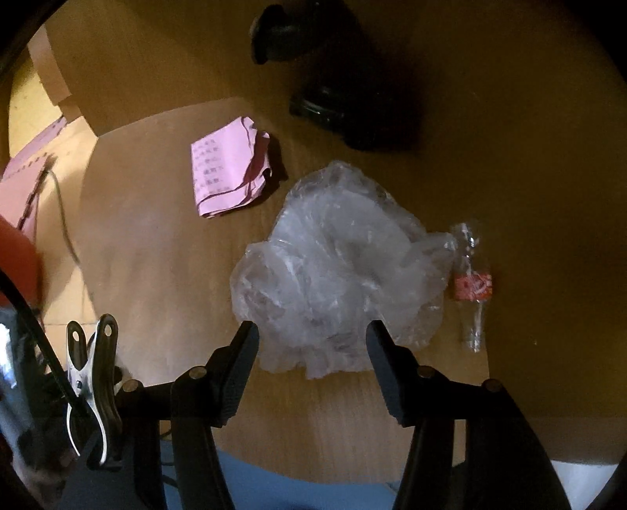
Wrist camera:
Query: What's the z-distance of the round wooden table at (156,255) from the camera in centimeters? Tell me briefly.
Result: Roughly 15 cm.
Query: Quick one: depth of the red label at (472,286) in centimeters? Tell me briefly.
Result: Somewhere near 15 cm.
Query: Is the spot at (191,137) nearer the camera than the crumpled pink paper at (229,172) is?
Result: no
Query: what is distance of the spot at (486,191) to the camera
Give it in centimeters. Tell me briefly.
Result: About 14 cm from the camera.
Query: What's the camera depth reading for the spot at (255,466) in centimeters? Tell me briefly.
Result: Approximately 12 cm.
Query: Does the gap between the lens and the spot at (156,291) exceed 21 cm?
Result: no
